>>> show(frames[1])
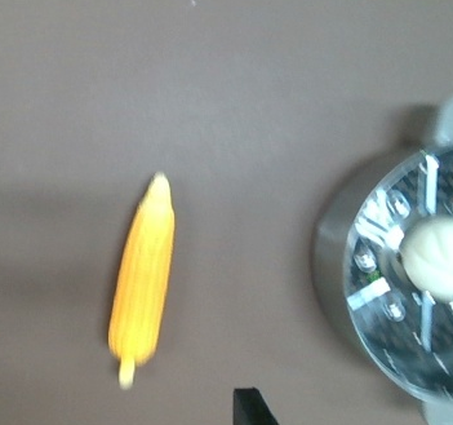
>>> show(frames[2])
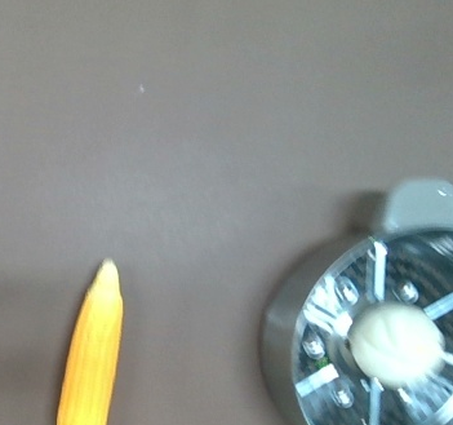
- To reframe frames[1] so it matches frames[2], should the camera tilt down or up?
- Up
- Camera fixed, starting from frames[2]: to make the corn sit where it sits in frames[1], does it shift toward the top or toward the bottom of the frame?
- Toward the top
